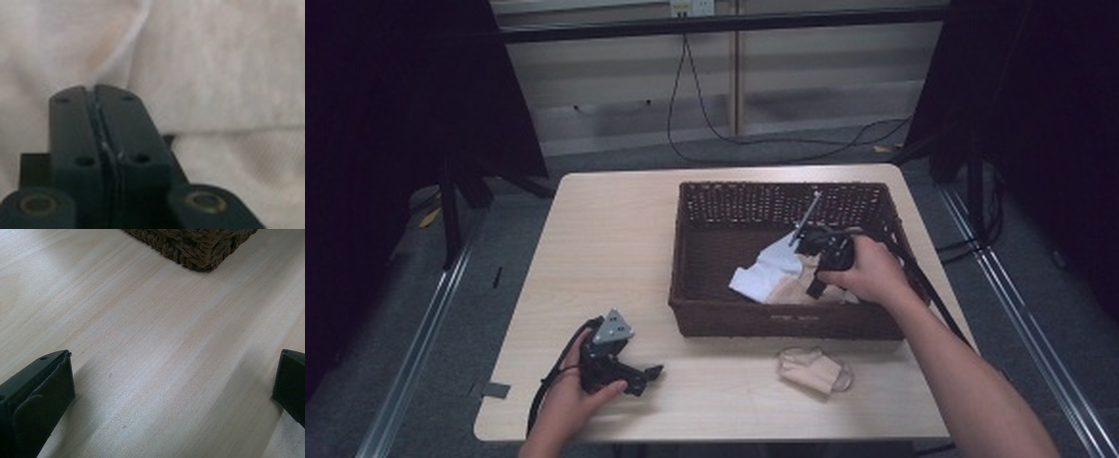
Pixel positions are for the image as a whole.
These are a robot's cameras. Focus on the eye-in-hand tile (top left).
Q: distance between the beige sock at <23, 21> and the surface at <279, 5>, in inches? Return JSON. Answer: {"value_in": 2.4}
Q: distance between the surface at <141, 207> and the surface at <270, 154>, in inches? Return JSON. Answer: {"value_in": 2.2}
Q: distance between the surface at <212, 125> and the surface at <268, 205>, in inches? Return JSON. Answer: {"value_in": 1.0}
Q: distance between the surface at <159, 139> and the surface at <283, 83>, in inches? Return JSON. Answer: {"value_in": 1.9}
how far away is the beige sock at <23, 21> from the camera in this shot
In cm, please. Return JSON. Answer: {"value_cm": 9.4}
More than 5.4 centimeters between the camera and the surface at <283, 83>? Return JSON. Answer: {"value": true}
